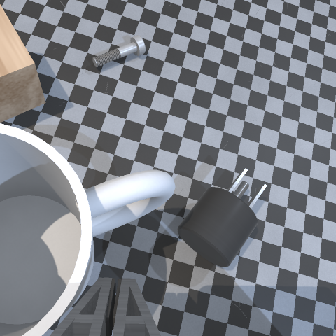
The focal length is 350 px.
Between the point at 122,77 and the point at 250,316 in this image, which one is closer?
the point at 250,316

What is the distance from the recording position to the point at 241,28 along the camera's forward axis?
9.56 inches

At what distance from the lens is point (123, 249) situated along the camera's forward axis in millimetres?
183

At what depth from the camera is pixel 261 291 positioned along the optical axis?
0.623 feet

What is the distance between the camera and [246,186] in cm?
19.5

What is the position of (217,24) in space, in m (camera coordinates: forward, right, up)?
(0.240, 0.033, 0.098)

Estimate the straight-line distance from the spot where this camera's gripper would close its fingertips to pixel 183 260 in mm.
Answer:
86

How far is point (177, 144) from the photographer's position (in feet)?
0.679

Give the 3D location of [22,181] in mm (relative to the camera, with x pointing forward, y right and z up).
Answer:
(153, -64, -6)

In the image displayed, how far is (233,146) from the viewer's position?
0.214 metres

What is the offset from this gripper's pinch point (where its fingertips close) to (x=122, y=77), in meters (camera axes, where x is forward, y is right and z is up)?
(0.109, -0.013, 0.093)

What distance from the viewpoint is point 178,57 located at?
0.226 m

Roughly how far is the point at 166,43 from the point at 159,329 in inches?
6.65

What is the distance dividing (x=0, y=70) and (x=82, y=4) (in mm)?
92

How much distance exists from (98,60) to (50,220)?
3.78 inches

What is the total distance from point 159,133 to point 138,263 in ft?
0.246

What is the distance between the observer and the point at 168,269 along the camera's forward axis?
18.4cm

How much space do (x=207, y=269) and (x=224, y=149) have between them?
0.070 metres

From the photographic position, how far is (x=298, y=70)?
0.241 meters

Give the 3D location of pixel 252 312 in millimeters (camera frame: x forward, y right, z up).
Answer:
(186, 45, -76)

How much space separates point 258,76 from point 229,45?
1.09 inches

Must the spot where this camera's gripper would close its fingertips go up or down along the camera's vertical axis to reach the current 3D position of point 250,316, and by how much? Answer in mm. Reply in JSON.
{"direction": "down", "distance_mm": 40}
